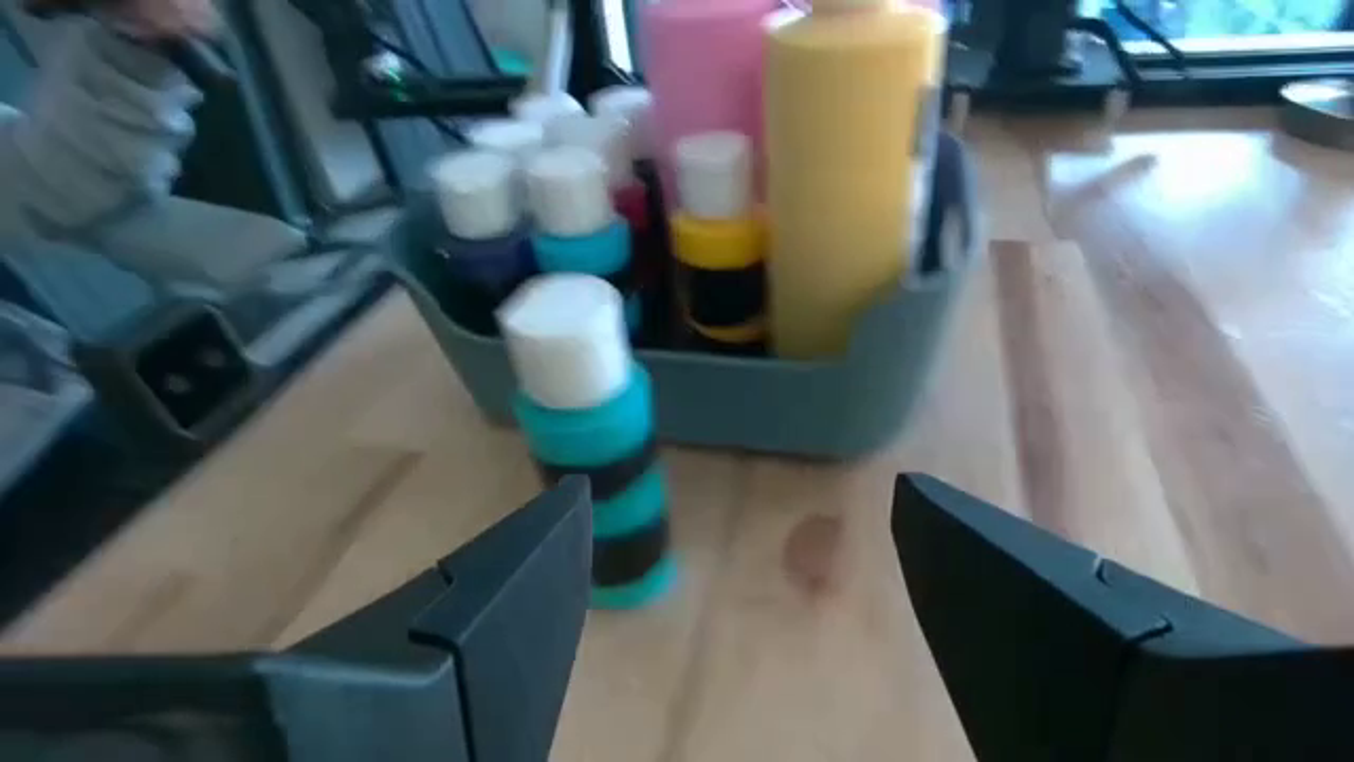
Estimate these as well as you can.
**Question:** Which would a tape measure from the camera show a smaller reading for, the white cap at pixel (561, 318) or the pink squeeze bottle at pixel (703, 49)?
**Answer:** the white cap

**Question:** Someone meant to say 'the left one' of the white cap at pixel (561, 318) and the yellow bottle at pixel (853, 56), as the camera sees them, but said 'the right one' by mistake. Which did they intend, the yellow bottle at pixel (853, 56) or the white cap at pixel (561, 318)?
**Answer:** the white cap

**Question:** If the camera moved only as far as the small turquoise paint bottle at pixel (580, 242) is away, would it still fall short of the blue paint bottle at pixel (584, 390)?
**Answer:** no

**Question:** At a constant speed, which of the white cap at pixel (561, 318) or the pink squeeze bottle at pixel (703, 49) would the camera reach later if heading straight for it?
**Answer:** the pink squeeze bottle

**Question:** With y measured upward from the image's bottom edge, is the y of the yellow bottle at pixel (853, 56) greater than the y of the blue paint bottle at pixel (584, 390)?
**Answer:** yes

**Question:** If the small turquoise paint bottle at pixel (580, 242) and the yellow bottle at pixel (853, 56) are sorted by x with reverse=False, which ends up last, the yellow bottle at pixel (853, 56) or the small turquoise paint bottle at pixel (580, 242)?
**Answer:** the yellow bottle

